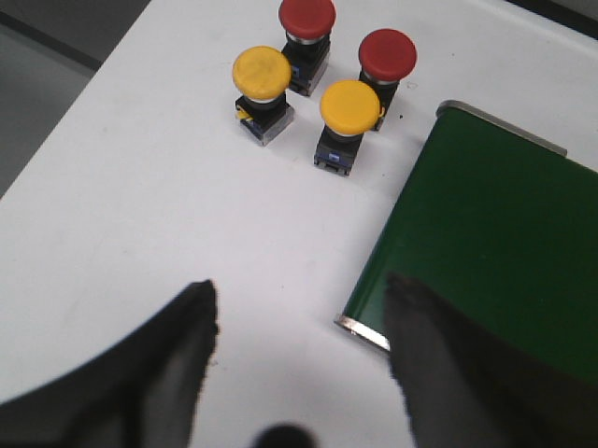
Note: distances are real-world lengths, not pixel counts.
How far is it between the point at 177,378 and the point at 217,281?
242mm

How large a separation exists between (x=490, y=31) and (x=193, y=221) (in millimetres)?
298

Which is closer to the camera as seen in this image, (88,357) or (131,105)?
(88,357)

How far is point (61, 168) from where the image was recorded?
13.80 inches

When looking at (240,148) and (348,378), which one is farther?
(240,148)

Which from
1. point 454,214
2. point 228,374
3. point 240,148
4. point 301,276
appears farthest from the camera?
point 240,148

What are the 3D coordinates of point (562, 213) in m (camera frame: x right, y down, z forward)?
(0.158, 0.006, 0.278)

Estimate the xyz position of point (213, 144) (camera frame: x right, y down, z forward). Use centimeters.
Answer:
(-6.8, -4.6, 36.0)

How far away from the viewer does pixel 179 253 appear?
334 millimetres

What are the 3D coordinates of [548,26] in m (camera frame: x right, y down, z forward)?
(0.216, -0.154, 0.401)

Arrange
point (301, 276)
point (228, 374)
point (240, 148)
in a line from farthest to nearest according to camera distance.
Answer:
1. point (240, 148)
2. point (301, 276)
3. point (228, 374)

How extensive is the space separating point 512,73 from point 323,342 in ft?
0.885

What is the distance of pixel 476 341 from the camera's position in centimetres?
8.6

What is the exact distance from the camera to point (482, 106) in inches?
14.81

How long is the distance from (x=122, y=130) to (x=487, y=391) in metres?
0.346

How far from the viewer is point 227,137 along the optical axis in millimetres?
362

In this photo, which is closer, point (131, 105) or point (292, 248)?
point (292, 248)

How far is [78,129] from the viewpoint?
0.361m

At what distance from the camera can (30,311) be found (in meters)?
0.319

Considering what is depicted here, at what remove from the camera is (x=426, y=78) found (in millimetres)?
383

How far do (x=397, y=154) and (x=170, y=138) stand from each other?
0.588ft

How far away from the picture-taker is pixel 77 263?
0.330m

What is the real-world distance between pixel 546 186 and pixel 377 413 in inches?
7.13
